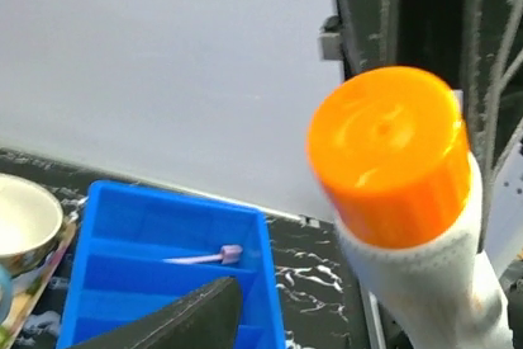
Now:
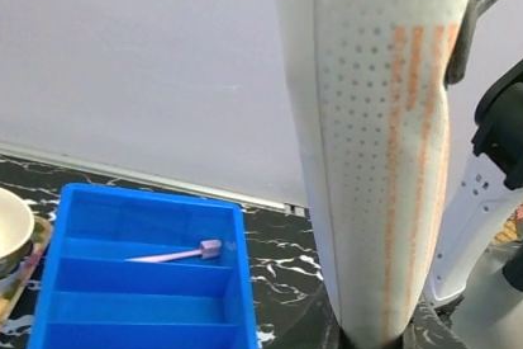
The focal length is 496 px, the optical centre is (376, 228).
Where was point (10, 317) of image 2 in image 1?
[33, 313]
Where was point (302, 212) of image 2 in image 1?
[317, 224]
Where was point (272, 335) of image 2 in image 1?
[293, 343]
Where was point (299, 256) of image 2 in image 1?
[317, 266]
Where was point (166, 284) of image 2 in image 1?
[188, 287]
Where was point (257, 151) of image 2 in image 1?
[275, 162]
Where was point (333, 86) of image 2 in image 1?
moved
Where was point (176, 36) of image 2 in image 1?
[205, 43]
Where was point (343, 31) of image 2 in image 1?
moved
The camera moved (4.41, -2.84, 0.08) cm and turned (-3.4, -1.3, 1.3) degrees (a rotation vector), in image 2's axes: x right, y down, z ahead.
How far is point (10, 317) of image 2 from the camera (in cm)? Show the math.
In image 1: (33, 313)
Lens distortion: too large to triangulate
Depth by eye ~ 50.6 cm
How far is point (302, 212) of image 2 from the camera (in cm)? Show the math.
In image 1: (317, 224)
Lens distortion: small
Corrected for the turn = (317, 224) rotated by (3.4, 1.3, -1.3) degrees = (328, 196)
Parallax in x = 328 - 302 = 26 px
Pixels from centre = 328 - 376 = -48 px
Depth = (focal length * move right - pixels from centre * move ahead) / parallax = (496 * 4.41 - (-48) * 0.08) / 26 = (2187.36 - (-3.84)) / 26 = 2191.2 / 26 = 84.3 cm
